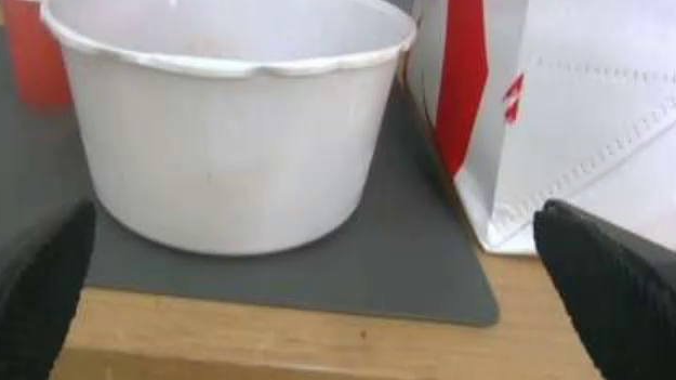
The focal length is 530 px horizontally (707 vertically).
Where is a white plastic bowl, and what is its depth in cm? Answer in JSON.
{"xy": [232, 87], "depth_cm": 24.7}
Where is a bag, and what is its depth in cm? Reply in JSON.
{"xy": [602, 0], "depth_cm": 28.0}
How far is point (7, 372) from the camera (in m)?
0.083
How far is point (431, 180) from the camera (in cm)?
39.9
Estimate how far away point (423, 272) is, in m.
0.306
